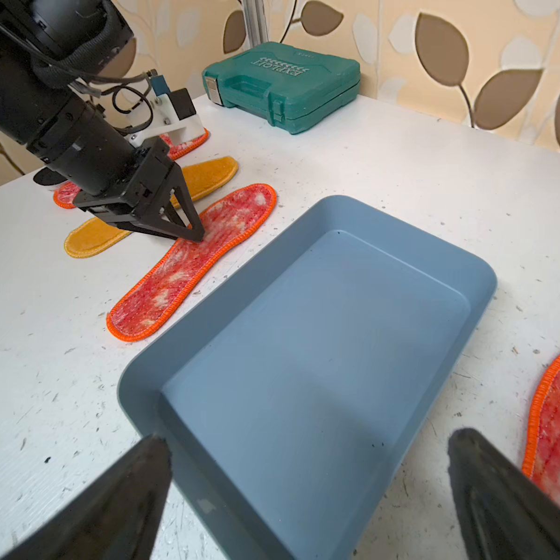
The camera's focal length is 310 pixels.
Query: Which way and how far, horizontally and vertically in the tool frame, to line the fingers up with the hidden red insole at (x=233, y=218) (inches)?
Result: 4 in left / 1 in down
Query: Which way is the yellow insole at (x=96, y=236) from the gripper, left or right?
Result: Left
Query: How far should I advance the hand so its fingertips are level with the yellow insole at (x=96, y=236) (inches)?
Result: 12 in
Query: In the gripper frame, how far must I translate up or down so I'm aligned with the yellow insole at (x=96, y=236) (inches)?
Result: 2 in down
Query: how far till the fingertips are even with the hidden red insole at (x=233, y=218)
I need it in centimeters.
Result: 32 cm
